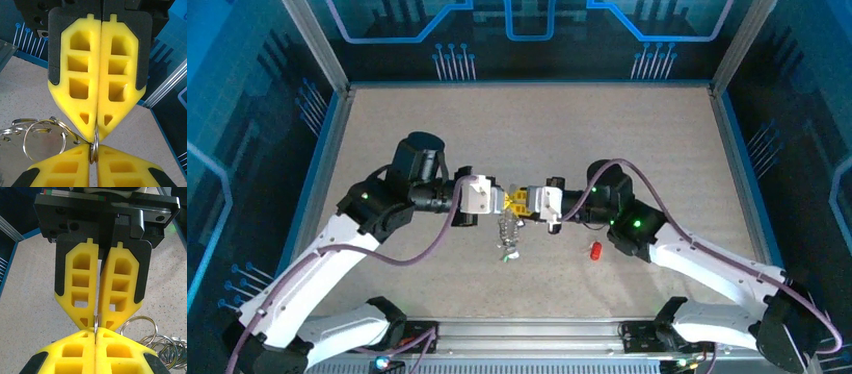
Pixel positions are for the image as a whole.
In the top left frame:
1. Hey, which is nearer the camera, the surface at column 174, row 101 or the surface at column 14, row 38? Answer in JSON.
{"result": "surface at column 14, row 38"}
2. Is the surface at column 102, row 60 more distant from the camera than 7 in? Answer in JSON.
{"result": false}
3. Give the depth of the surface at column 142, row 44 relative to the camera. [inches] Answer in JSON.
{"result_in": 3.1}
4. Distance from the surface at column 142, row 142 to the surface at column 102, row 60, in inches? Answer in JSON.
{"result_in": 22.8}
5. How far is the surface at column 11, row 36 from where the picture was taken, in inches? Answer in JSON.
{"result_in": 23.8}
